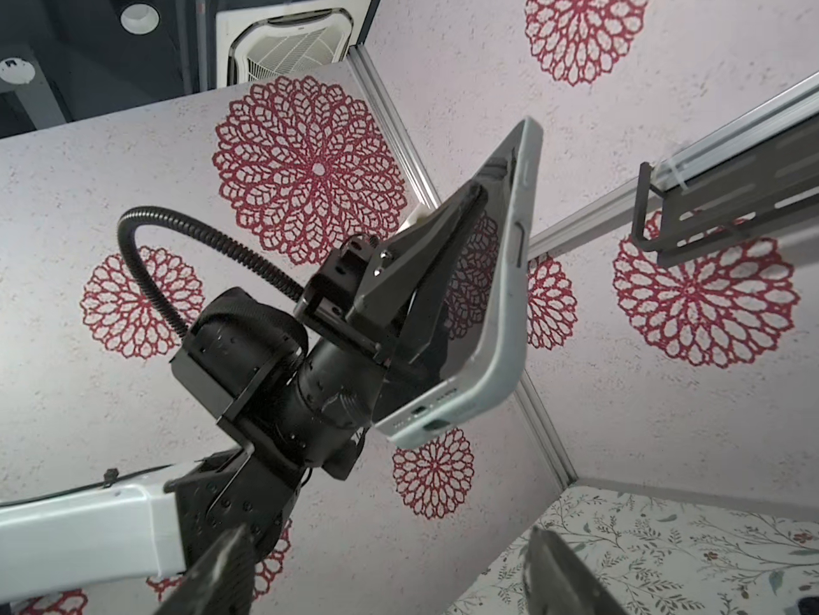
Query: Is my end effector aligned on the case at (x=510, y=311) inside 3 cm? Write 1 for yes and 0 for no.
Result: 0
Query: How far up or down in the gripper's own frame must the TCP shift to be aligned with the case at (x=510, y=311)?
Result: 30 mm up
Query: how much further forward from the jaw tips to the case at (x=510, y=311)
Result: 52 mm
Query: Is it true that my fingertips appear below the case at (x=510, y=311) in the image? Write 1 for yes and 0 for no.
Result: 1
